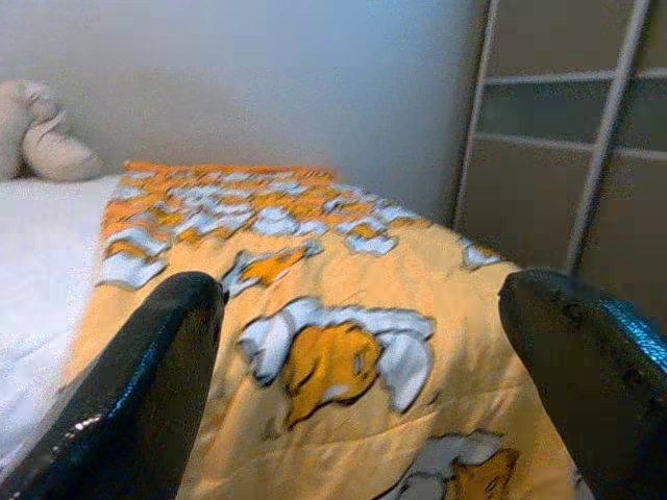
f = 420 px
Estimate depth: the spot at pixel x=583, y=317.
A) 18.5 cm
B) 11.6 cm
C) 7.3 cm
C
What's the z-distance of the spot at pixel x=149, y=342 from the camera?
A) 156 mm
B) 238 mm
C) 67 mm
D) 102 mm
C
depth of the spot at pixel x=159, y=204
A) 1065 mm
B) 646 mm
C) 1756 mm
A
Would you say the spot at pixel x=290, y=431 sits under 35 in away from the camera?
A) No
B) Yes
B
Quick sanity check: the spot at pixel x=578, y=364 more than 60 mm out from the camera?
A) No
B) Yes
B
